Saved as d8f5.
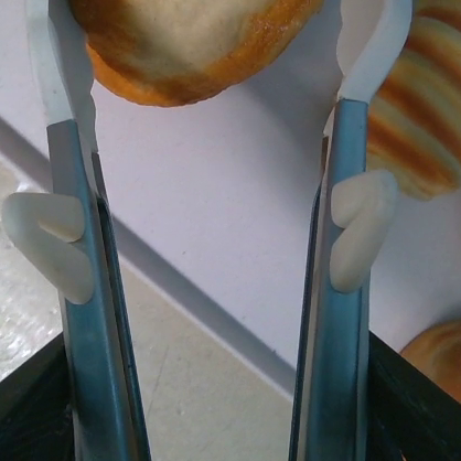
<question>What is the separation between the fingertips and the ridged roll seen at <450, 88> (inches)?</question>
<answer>5.4</answer>
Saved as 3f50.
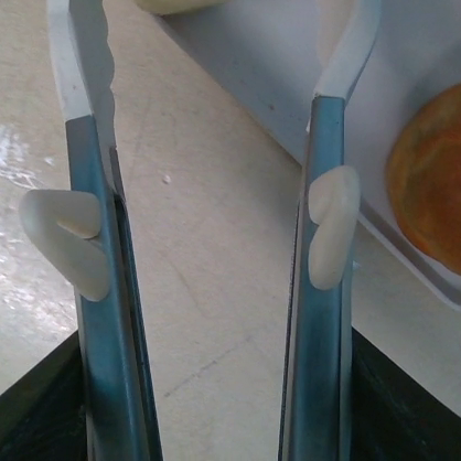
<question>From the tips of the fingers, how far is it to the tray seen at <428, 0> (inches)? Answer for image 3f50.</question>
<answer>7.1</answer>
